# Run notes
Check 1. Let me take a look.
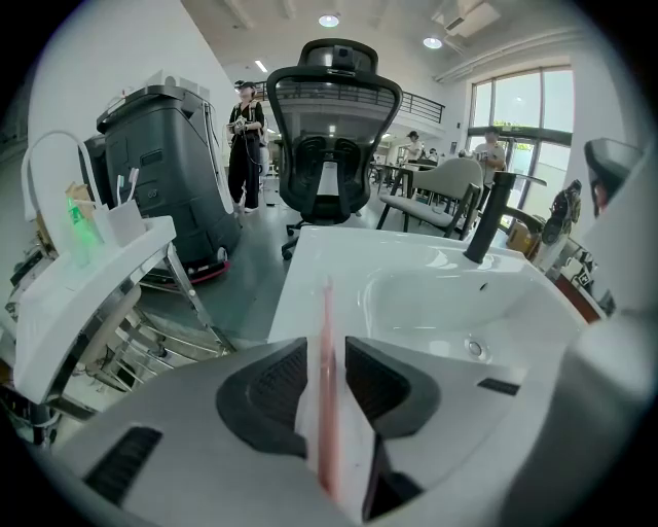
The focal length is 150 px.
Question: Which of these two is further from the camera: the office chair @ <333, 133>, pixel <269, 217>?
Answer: Pixel <269, 217>.

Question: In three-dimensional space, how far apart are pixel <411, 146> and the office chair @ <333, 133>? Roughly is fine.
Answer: Best guess: 370cm.

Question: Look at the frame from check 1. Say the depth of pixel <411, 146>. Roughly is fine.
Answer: Roughly 286cm from the viewpoint.

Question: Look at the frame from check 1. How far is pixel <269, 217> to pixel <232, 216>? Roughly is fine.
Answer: I'd say 66cm.

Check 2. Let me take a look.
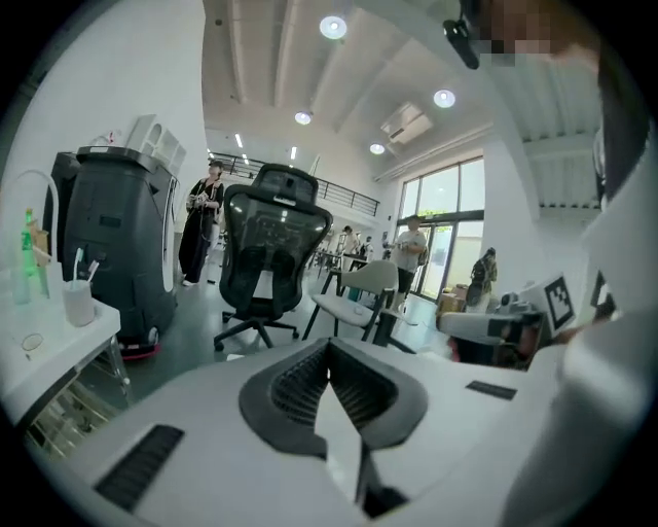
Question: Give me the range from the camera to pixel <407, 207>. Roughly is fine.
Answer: About 557cm from the camera.

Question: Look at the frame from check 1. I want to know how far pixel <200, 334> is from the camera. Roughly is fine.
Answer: 55cm or so.

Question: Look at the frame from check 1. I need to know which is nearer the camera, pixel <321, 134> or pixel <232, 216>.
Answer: Pixel <321, 134>, I think.

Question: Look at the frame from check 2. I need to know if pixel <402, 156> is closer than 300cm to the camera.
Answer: Nope.

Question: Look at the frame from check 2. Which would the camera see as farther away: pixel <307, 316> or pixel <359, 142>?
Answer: Pixel <359, 142>, I'd say.

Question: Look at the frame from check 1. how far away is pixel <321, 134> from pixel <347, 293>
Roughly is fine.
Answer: Straight line: 71cm.

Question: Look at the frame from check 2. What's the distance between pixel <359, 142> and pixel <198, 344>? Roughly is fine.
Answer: Somewhere around 784cm.

